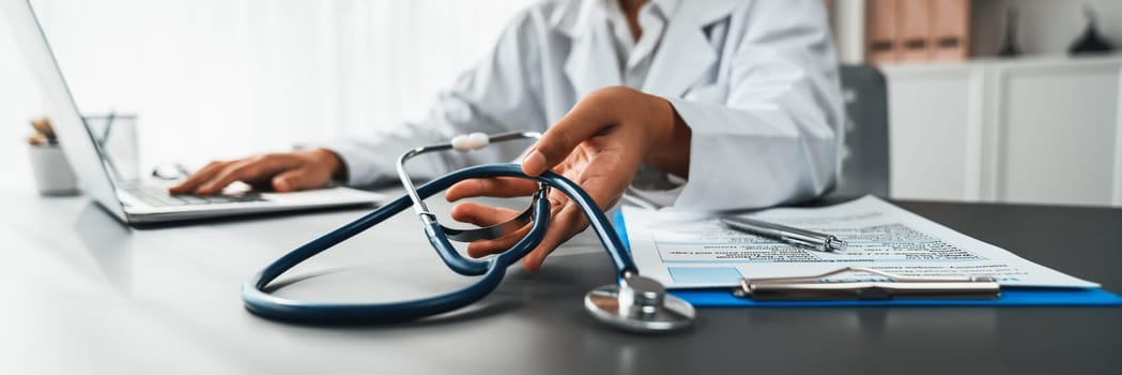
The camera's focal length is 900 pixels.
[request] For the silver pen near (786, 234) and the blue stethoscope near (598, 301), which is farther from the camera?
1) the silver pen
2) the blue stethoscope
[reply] 1)
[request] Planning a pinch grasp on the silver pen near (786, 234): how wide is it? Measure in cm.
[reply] 0.9 cm
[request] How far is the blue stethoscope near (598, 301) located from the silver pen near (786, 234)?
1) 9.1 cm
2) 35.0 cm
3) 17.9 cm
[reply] 3)
